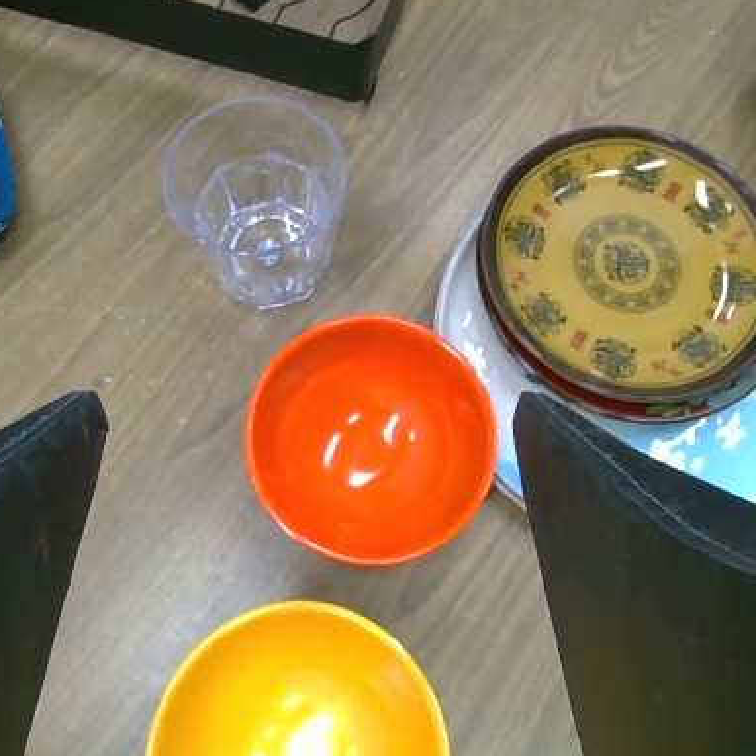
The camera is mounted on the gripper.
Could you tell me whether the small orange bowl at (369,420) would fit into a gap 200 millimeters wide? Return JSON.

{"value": true}

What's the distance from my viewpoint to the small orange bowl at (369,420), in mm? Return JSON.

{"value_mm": 368}

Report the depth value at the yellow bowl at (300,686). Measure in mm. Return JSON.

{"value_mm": 309}

